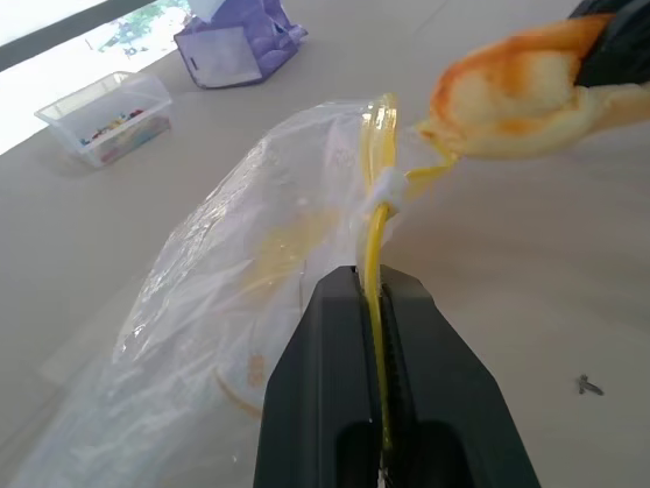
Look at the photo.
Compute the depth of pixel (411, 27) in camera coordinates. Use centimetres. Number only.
47.5
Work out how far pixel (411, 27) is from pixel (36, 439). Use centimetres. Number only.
46.9
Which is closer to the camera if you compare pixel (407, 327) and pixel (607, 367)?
pixel (407, 327)
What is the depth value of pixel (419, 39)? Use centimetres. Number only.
44.4
